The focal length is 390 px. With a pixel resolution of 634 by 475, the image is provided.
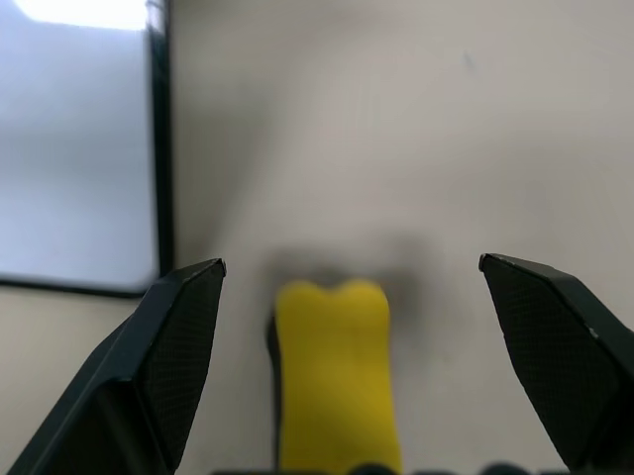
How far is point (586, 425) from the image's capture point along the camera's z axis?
65mm

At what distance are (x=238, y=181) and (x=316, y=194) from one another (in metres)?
0.024

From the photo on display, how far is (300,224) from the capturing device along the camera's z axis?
0.119m

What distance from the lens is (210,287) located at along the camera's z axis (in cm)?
9.2

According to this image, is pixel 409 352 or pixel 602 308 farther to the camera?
pixel 409 352

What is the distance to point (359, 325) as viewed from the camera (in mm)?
105

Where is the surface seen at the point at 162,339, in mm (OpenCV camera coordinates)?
(-25, 17, 65)

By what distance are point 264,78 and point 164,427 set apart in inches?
3.70

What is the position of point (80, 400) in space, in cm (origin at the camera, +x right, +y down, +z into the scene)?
(-3.3, 2.3, 5.5)

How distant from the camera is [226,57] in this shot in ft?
0.364

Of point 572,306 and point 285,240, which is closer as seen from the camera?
point 572,306

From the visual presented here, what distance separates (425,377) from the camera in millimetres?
116

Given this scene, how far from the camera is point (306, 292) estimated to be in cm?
10.6

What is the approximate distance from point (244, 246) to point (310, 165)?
3.2cm

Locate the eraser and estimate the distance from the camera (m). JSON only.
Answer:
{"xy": [337, 370], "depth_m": 0.101}

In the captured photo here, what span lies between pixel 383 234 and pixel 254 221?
41 mm

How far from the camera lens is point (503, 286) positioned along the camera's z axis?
0.309 feet
